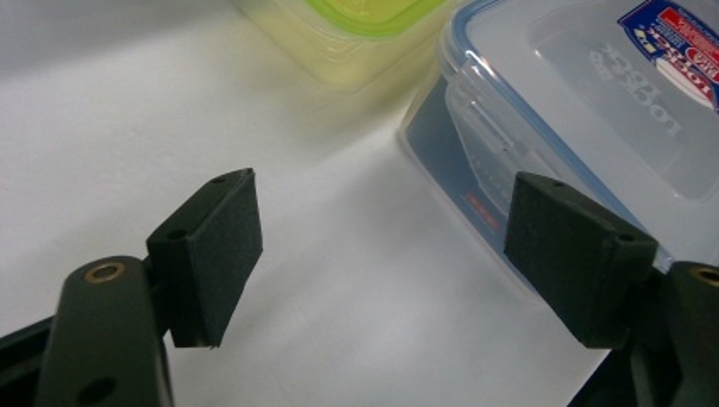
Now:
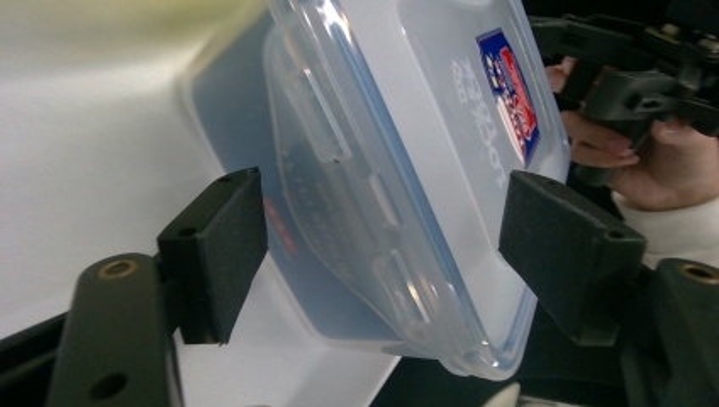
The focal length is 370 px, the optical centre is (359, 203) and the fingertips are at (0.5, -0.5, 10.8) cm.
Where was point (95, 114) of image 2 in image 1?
[360, 165]
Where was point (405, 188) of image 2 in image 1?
[556, 152]
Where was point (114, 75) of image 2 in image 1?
[363, 142]
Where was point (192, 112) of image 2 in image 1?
[409, 149]
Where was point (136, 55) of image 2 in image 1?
[373, 125]
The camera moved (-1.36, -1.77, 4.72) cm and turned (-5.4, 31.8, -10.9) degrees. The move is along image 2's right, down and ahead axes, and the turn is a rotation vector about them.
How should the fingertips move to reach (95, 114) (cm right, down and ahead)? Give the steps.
Same point in image 1: (360, 165)
Lens distortion: small
With the camera's turn undone = (360, 165) rotated by (5.4, -31.8, 10.9) degrees = (144, 98)
Parallax in x = 144 - 95 = 49 px
Pixels from centre = 144 - 359 = -215 px
Depth = (focal length * move right - pixels from centre * move ahead) / parallax = (370 * (-1.36) - (-215) * 4.72) / 49 = (-503.2 - (-1014.8)) / 49 = 511.6 / 49 = 10.4 cm
Right of the camera = (x - centre x) * depth / focal length = (95 - 359) * 10.4 / 370 = -7.4 cm
Down from the camera = (y - centre y) * depth / focal length = (114 - 203) * 10.4 / 370 = -2.5 cm
Offset = (right, down, depth) - fingertips = (-7.4, -2.5, 10.4) - (0.5, -0.5, 10.8) = (-7.9, -2.0, -0.4) cm
Is that point where the fingertips would close? no
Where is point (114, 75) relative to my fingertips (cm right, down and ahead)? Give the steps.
Same point in image 1: (363, 142)
Lens distortion: small, but the point shifts too little to triangulate reliably
Depth by eye: about 10.4 cm
Right of the camera: about -7.0 cm
Down from the camera: about -3.7 cm
Offset = (right, down, depth) - fingertips = (-7.0, -3.7, 10.4) - (0.5, -0.5, 10.8) = (-7.5, -3.2, -0.4) cm
Is that point where the fingertips would close? no
